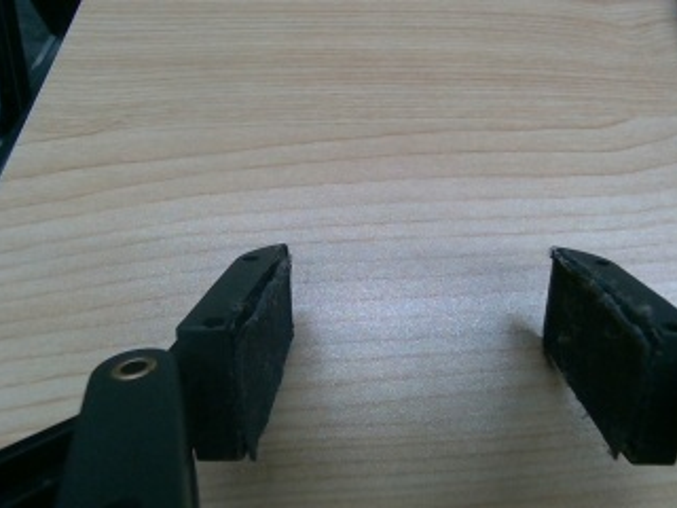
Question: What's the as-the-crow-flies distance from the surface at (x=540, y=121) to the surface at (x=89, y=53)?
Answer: around 15.2 centimeters

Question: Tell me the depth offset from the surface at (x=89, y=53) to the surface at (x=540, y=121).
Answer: around -2.5 centimeters

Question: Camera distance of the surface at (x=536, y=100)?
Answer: around 14.3 centimeters

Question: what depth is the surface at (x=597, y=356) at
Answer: around 7.3 centimeters

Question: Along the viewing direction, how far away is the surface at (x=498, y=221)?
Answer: around 12.1 centimeters

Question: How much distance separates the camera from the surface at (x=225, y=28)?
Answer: around 16.9 centimeters

